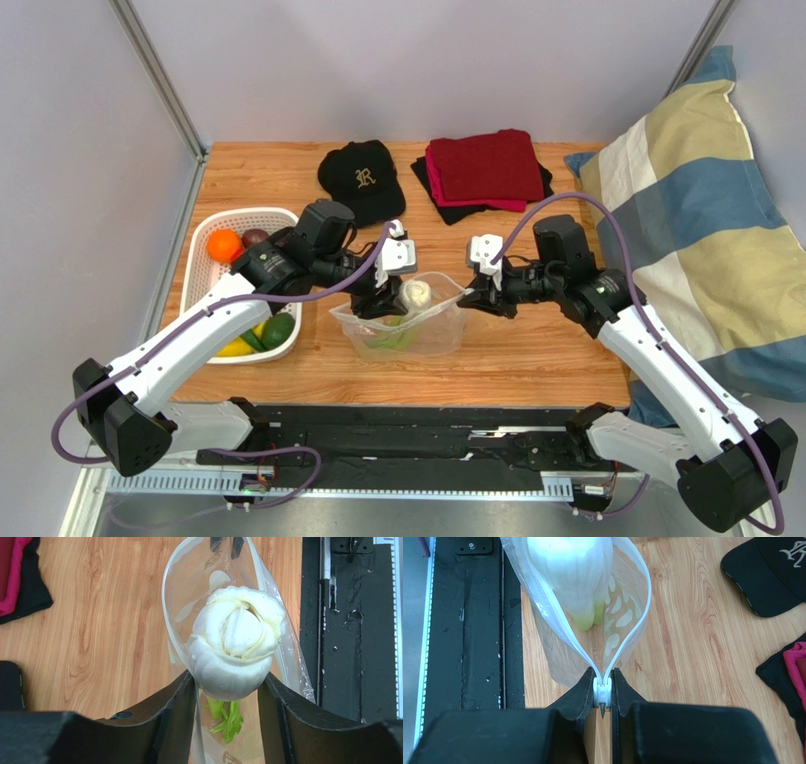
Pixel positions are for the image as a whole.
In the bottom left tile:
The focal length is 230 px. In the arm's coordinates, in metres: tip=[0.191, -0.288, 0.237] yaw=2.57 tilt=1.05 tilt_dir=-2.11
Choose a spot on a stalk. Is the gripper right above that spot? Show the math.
Stalk: pixel (236, 643)
Spot straight below the gripper: (228, 673)
Gap right in the image ≈ 0.006 m
Gap up in the image ≈ 0.012 m
Image right, in the arm's axes = (cos(yaw), sin(yaw)) = (cos(2.57), sin(2.57)) = (-0.841, 0.541)
Image up, in the arm's axes = (-sin(yaw), cos(yaw)) = (-0.541, -0.841)
Move = gap right × image right + gap up × image up = 0.006 × (-0.841, 0.541) + 0.012 × (-0.541, -0.841) = (-0.012, -0.007) m
Target = tip + move = (0.191, -0.288) + (-0.012, -0.007) = (0.179, -0.295) m
Length of the move = √((-0.012)² + (-0.007)²) = 0.014 m
Lined up (within 0.02 m)? 0.014 < 0.02, so yes
